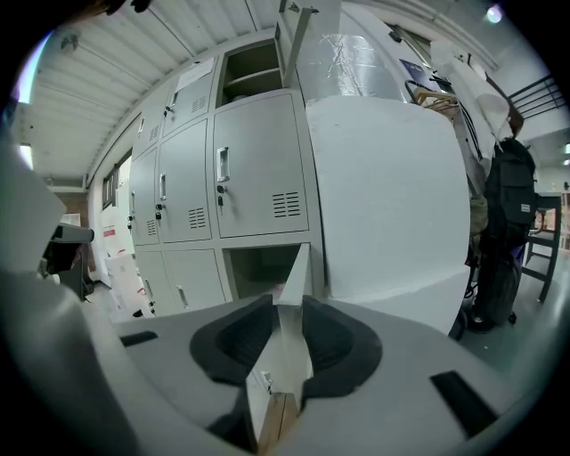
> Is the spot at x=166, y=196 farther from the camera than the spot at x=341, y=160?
Yep
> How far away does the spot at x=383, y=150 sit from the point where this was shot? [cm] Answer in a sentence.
I'd estimate 24.6 cm.
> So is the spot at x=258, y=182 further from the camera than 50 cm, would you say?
Nope
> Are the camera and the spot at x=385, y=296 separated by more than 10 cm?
Yep
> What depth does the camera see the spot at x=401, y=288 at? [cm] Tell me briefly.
26.7 cm.
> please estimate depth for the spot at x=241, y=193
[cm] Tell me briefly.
Somewhere near 35.7 cm.
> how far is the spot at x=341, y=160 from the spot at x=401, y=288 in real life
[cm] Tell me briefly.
34.9 cm
